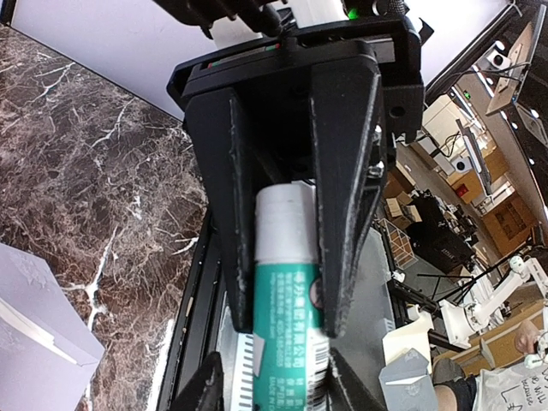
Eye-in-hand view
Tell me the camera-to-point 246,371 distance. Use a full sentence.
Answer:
Point 246,371 lies at roughly 34.4 cm from the camera.
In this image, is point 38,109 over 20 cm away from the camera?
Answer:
yes
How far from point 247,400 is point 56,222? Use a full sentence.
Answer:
Point 56,222 and point 247,400 sit about 33.0 cm from each other.
